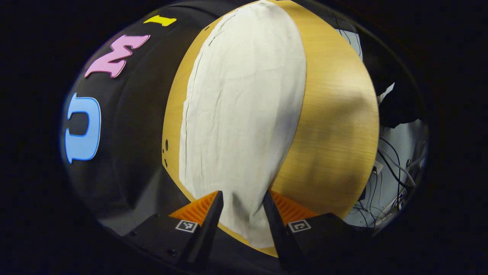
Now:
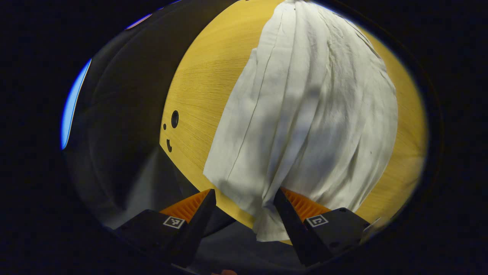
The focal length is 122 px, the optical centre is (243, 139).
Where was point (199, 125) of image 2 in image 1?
[174, 148]
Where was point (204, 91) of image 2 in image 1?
[174, 130]
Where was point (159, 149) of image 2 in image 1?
[161, 166]
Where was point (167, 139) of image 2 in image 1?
[164, 159]
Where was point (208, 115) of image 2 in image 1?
[176, 142]
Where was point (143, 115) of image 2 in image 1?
[148, 144]
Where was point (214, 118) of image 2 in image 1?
[177, 144]
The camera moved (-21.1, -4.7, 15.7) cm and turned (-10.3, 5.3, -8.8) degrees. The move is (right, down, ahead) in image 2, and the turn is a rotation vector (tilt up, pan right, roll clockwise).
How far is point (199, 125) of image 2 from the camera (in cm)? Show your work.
Same point in image 1: (174, 148)
Lens distortion: too large to triangulate
Depth by eye ≈ 21.8 cm
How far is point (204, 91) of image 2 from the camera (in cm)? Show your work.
Same point in image 1: (174, 130)
Lens distortion: too large to triangulate
Depth by eye ≈ 21.5 cm
